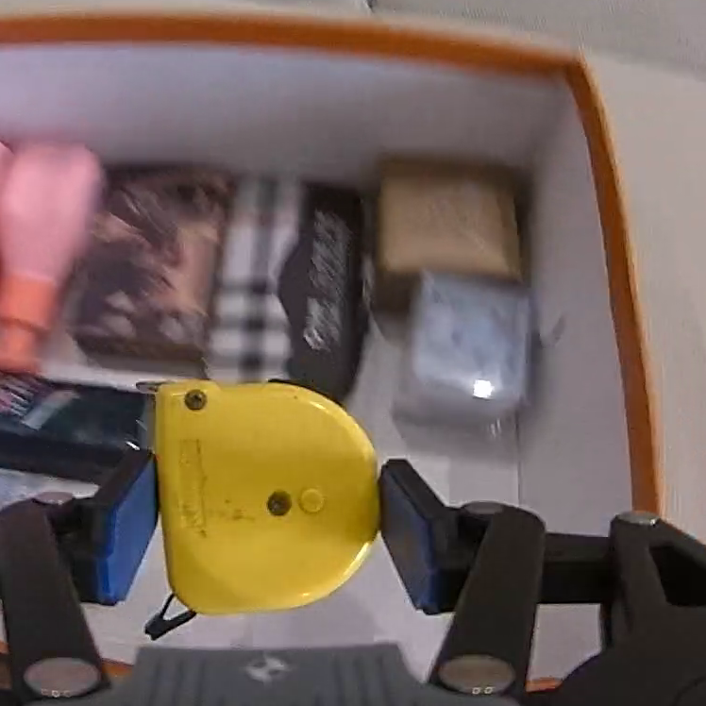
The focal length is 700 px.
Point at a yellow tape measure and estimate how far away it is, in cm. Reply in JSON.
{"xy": [263, 498], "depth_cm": 12.5}
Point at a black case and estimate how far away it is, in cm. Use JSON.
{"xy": [330, 282], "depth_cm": 32.8}
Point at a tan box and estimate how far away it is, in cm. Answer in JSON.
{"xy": [448, 215], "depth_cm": 31.6}
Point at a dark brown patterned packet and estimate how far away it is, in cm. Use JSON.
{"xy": [150, 254], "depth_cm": 32.4}
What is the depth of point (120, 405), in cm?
28.6
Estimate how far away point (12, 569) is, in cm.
7.6
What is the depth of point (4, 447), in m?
0.27
